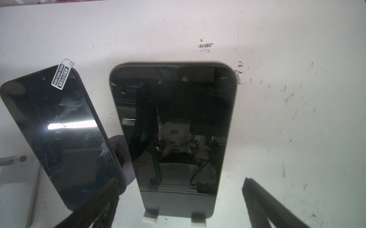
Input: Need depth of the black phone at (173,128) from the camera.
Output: Somewhere near 3 inches.
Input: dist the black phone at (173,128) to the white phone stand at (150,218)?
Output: Approximately 4 inches.
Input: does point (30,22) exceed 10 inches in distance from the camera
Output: yes
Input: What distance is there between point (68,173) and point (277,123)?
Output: It comes to 12 inches.
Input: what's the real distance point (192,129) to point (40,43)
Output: About 17 inches apart.
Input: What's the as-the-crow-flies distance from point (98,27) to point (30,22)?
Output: Somewhere around 7 inches.
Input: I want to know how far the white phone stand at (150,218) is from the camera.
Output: About 5 inches from the camera.
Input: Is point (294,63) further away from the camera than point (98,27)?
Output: no
